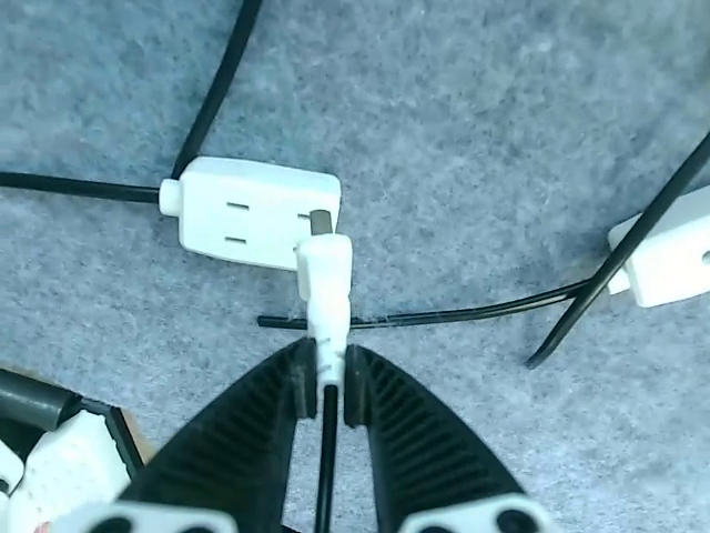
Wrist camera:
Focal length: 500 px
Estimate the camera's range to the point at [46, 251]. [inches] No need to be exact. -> The distance from the camera to the point at [46, 251] is 7 in.
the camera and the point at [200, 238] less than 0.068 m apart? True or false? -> False
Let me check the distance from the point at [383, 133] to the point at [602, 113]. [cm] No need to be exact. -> The real-world distance between the point at [383, 133] and the point at [602, 113] is approximately 7 cm.
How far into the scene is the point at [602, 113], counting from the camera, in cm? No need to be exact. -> The point at [602, 113] appears at a camera distance of 16 cm.
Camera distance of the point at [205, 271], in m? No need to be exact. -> From where the picture was taken, the point at [205, 271] is about 0.18 m away.
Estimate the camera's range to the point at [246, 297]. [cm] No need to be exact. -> The point at [246, 297] is at a depth of 19 cm.
